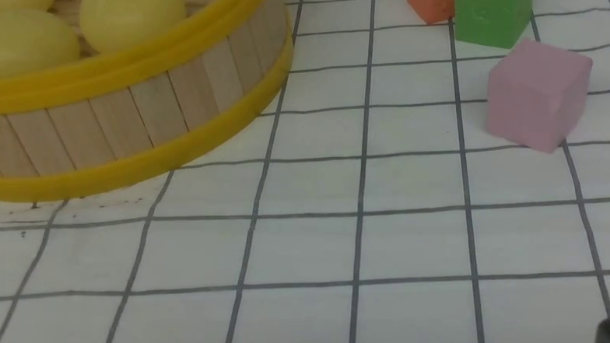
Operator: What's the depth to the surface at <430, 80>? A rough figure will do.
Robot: About 38 centimetres from the camera.
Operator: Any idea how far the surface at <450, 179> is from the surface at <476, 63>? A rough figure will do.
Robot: Roughly 10 centimetres.
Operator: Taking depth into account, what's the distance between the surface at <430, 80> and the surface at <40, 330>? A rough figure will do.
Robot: I'd say 23 centimetres.
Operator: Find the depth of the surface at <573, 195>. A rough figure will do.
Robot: Somewhere near 30 centimetres.
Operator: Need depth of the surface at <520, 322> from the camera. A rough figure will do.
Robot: 26 centimetres, roughly.
